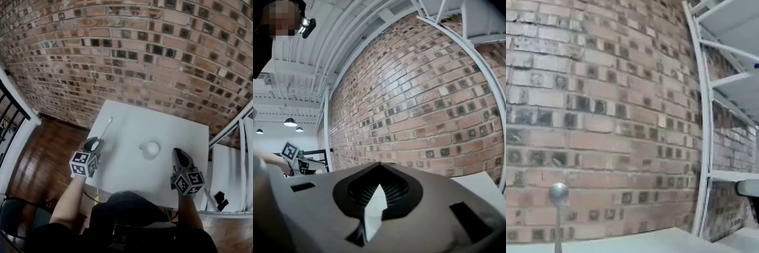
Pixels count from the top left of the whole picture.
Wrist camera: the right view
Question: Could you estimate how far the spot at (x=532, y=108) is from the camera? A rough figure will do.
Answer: I'd say 43 centimetres.

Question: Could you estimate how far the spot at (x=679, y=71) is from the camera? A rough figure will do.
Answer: I'd say 87 centimetres.

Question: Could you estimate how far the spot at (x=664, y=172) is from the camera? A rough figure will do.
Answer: I'd say 71 centimetres.

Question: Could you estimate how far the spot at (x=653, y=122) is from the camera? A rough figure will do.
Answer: I'd say 70 centimetres.

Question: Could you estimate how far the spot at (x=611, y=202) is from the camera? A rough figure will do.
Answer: I'd say 53 centimetres.

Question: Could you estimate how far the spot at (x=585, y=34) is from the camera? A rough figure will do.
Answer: I'd say 59 centimetres.

